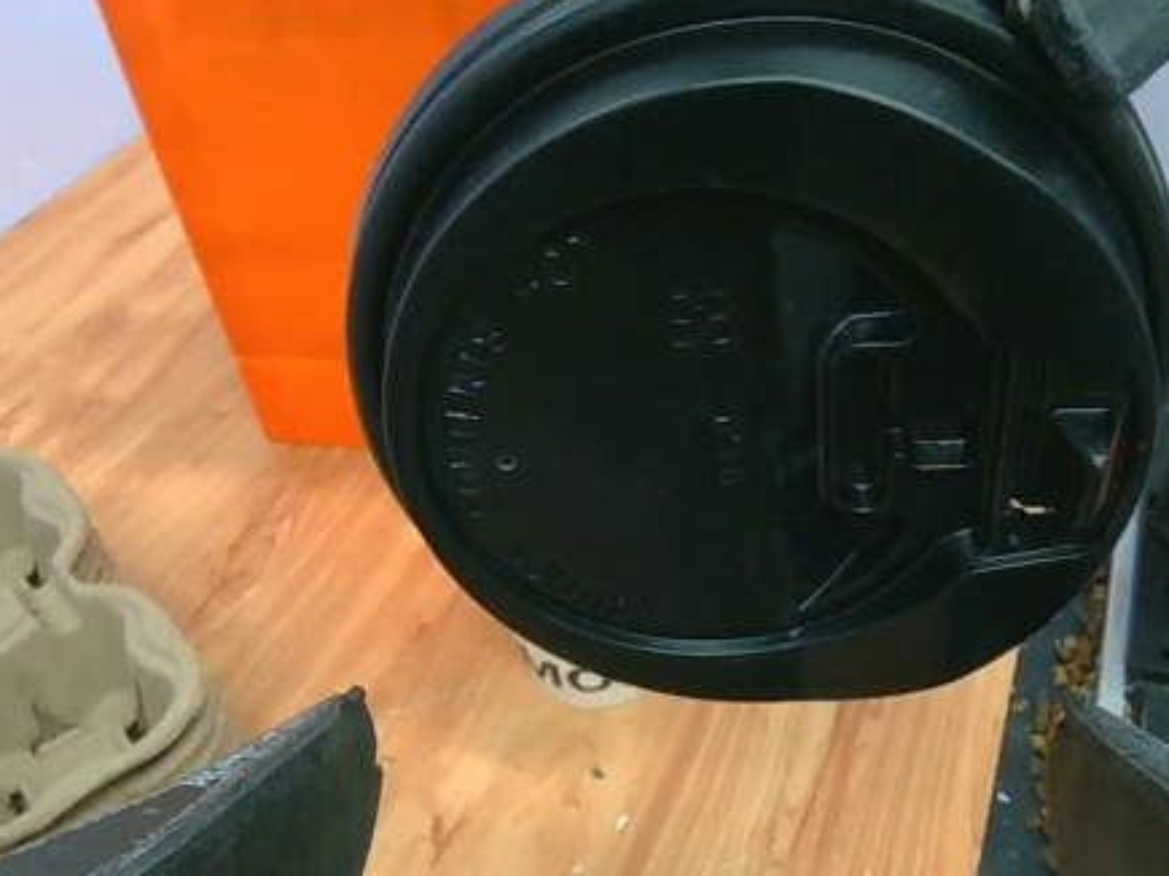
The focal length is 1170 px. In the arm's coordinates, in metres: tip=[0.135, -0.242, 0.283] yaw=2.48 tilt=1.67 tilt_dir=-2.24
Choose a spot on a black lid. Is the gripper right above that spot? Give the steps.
Black lid: at (769, 251)
Going straight down, the gripper lands at: (711, 722)
Gap right in the image ≈ 0.009 m
Gap up in the image ≈ 0.002 m
Image right, in the arm's axes = (cos(yaw), sin(yaw)) = (cos(2.48), sin(2.48)) = (-0.789, 0.614)
Image up, in the arm's axes = (-sin(yaw), cos(yaw)) = (-0.614, -0.789)
Move = gap right × image right + gap up × image up = 0.009 × (-0.789, 0.614) + 0.002 × (-0.614, -0.789) = (-0.008, 0.004) m
Goal = tip + move = (0.135, -0.242) + (-0.008, 0.004) = (0.127, -0.238) m
Distance to move = √((-0.008)² + 0.004²) = 0.009 m
Lined up (within 0.02 m)? 0.009 < 0.02, so yes
